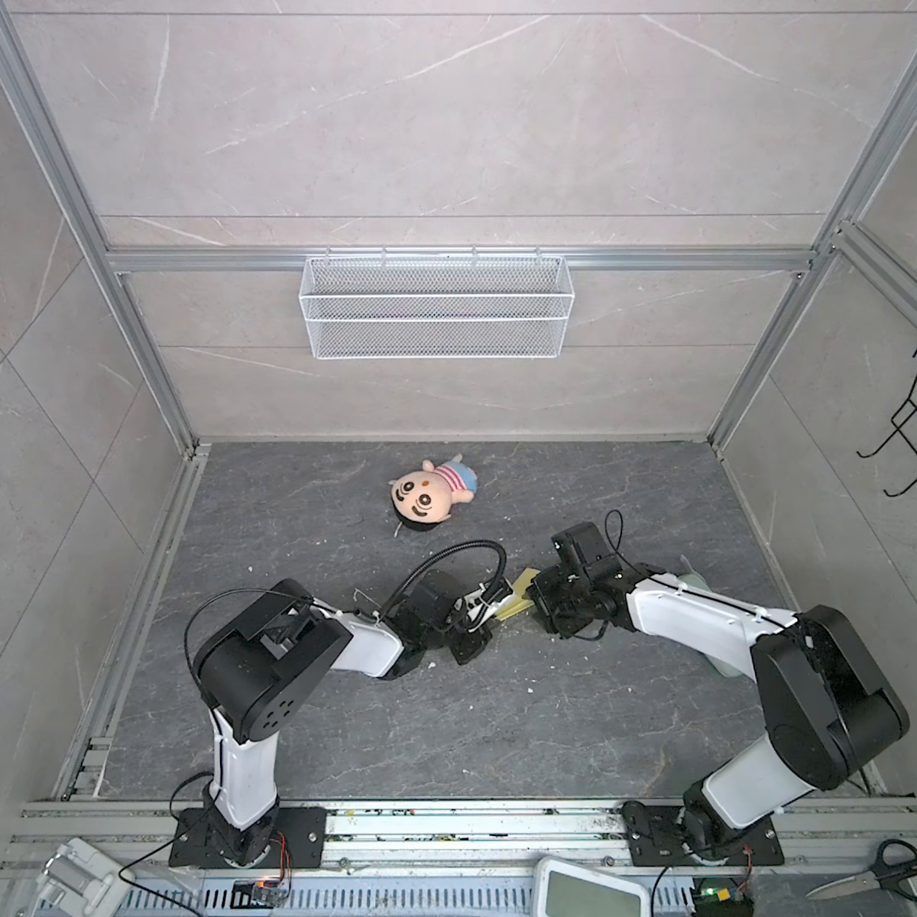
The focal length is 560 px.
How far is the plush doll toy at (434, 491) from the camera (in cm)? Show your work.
Real span ≈ 18.3 cm
Edge pixels: (394, 513), (475, 469)
Span in pixels = √((475 - 394)² + (513 - 469)²) = 92 px
Depth = focal length × real span / span in pixels = 560 × 18.3 / 92 = 111.4 cm
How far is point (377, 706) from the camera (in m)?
0.863
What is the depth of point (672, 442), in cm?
124.6
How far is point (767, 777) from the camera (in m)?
0.552
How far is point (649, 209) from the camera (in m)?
0.895
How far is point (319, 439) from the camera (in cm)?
124.5
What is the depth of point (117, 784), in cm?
79.6
